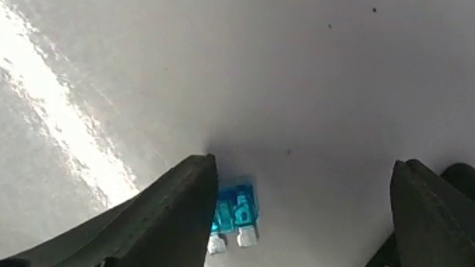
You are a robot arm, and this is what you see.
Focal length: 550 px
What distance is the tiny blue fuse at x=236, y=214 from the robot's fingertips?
21 millimeters
